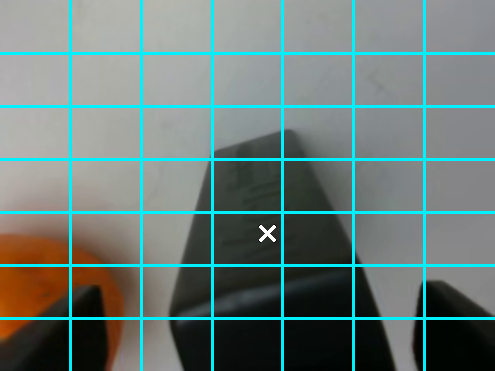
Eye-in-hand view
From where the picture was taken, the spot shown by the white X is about 9.2 cm away.
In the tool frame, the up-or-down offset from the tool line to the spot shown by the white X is 3.1 cm up.
